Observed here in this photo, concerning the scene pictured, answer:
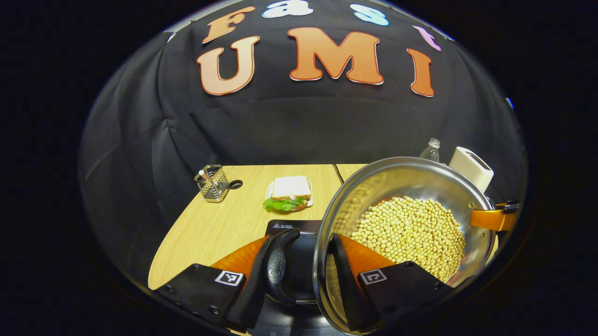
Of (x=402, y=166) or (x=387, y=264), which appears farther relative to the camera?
(x=402, y=166)

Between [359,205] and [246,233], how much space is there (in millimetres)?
276

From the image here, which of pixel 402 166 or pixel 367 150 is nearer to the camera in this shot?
pixel 402 166

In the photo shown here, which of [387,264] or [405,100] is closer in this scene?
[387,264]

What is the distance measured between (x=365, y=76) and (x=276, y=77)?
1.084 ft

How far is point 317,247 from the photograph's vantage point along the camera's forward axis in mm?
104

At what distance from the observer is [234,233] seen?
31.6cm

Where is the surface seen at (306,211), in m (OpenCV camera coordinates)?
(0.023, 0.129, 0.385)

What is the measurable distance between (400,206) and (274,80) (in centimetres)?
56.8

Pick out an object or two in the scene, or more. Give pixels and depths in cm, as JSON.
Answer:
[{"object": "pot", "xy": [406, 223], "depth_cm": 15.9}, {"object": "wooden table", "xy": [224, 223], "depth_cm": 34.5}, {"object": "induction cooktop", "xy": [287, 224], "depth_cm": 29.9}]

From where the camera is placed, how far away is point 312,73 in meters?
0.432

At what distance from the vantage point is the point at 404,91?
41.0 cm

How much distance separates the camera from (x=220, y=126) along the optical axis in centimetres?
58.7

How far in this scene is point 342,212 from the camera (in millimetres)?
154

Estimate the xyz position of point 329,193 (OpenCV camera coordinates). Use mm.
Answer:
(94, 85, 442)

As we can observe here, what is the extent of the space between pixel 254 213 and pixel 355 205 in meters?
0.295

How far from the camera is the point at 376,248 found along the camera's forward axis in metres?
0.141

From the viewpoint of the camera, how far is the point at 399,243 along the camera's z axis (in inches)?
5.41
